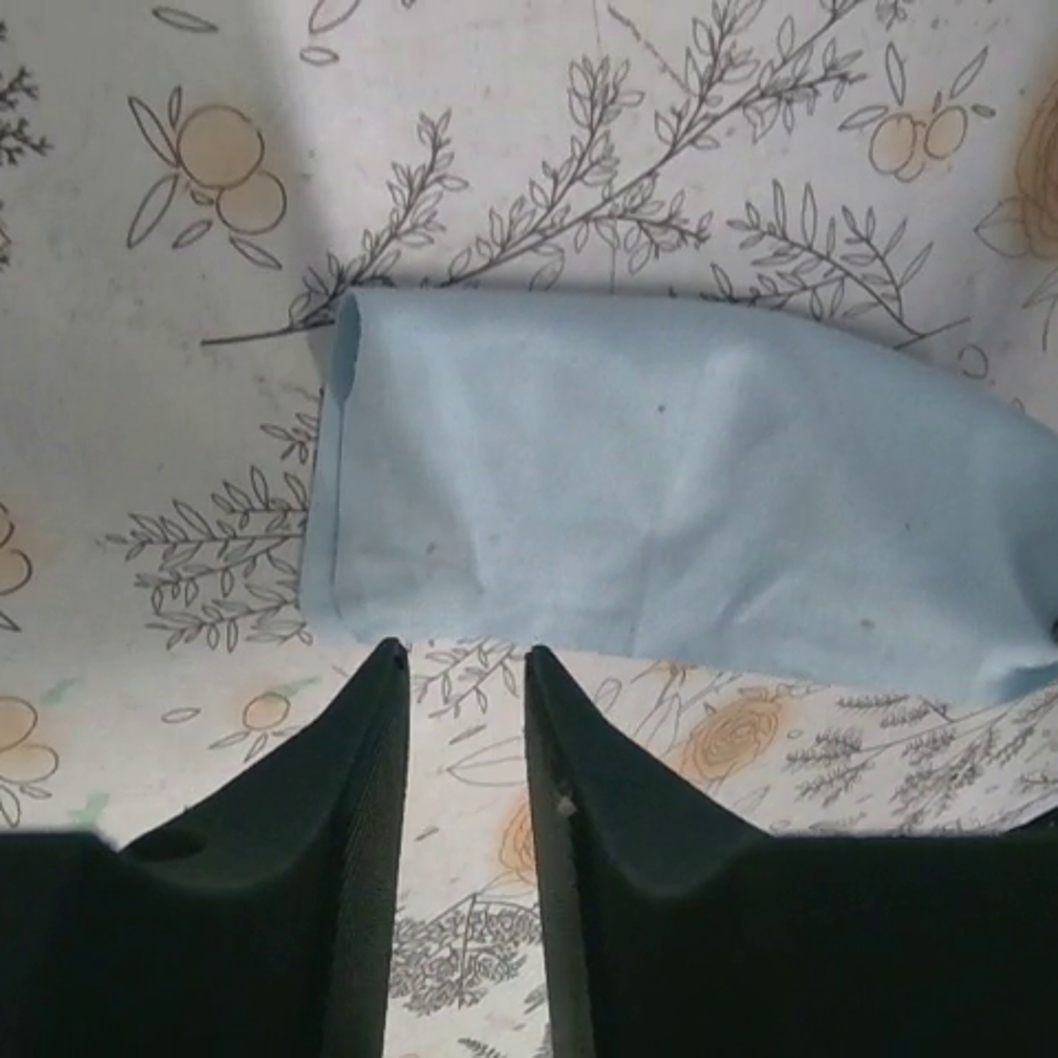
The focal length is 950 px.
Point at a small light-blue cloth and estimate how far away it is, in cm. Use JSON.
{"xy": [675, 479], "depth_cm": 15.6}
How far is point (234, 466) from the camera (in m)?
0.139
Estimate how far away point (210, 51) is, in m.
0.109
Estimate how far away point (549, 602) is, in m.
0.169
